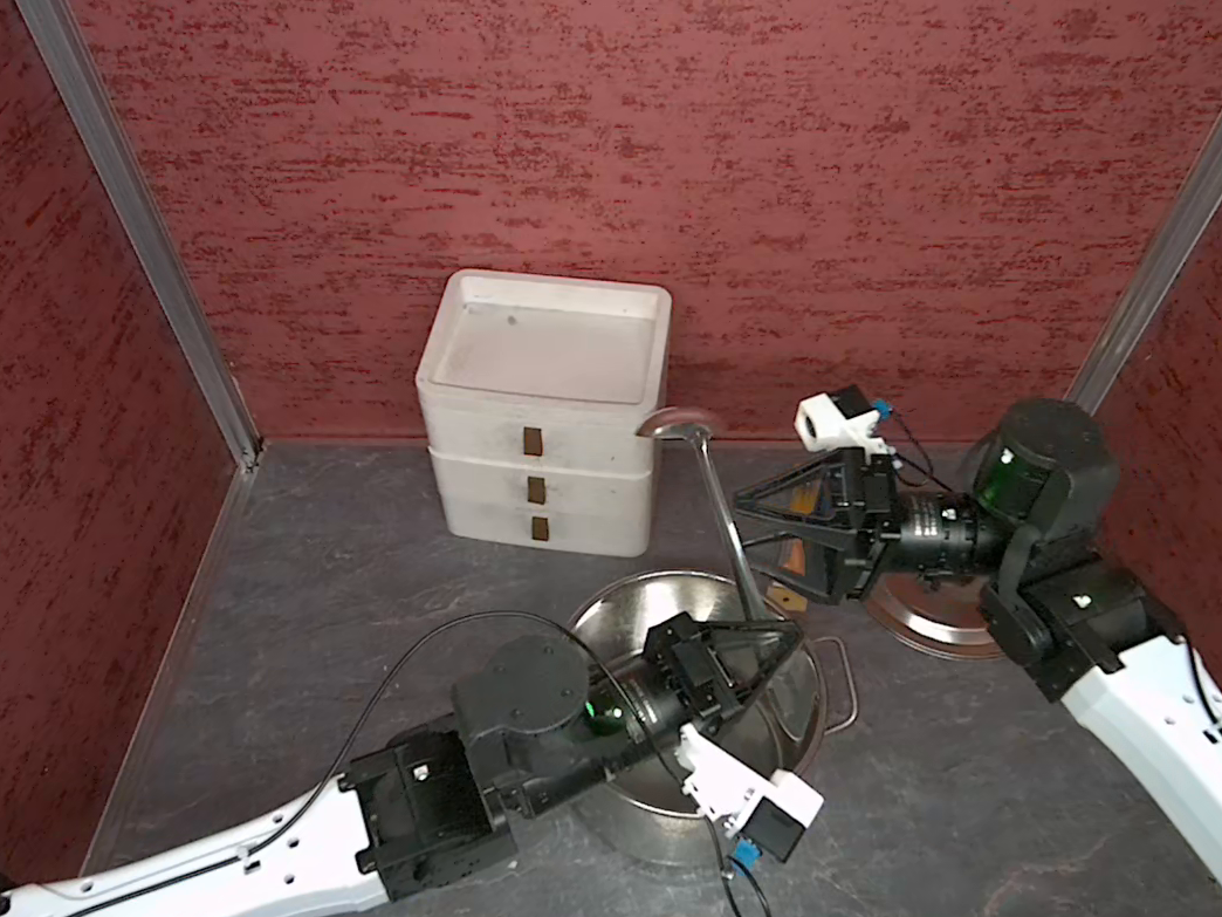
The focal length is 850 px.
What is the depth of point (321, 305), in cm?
109.0
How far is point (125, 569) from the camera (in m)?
0.967
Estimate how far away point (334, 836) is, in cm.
45.1
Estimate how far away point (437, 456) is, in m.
1.009
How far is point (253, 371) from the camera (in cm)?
117.5
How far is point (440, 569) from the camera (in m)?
1.101
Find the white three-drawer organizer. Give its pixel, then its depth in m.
(537, 396), 0.943 m
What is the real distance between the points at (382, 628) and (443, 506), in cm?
17.3
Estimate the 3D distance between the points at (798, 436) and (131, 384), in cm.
79.2
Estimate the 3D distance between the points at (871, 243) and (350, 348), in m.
0.683
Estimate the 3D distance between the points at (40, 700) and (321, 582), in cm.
32.9
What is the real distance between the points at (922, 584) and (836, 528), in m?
0.089
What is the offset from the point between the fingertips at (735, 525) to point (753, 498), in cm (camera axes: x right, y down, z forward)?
0.7, -1.8, -3.2
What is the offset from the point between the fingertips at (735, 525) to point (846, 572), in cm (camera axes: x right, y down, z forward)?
7.1, 3.1, -1.8
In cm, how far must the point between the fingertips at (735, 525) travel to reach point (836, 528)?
8.0
